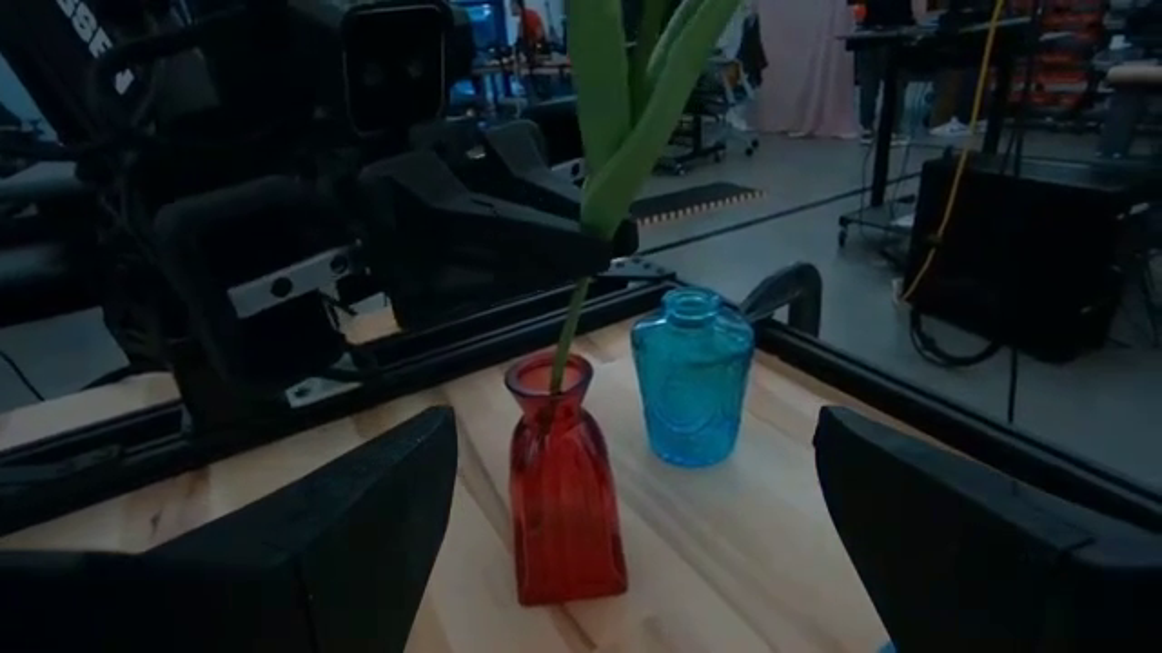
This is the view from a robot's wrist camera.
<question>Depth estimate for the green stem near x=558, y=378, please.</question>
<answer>23.5 cm</answer>
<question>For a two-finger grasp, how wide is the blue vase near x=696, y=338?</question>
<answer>6.0 cm</answer>
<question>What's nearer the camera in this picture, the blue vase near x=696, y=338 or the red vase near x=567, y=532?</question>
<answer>the red vase</answer>
